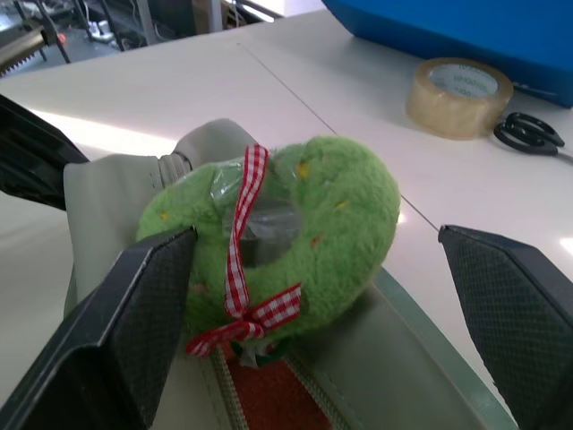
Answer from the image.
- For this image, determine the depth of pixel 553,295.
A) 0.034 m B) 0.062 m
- B) 0.062 m
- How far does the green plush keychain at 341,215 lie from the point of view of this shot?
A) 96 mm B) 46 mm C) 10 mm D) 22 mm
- A) 96 mm
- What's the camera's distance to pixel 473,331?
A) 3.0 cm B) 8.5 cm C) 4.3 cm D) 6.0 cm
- B) 8.5 cm
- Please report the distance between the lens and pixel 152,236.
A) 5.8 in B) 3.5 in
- B) 3.5 in
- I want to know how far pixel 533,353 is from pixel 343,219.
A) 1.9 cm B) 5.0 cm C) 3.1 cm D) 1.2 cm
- B) 5.0 cm
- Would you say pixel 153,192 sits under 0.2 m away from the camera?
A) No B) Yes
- B) Yes
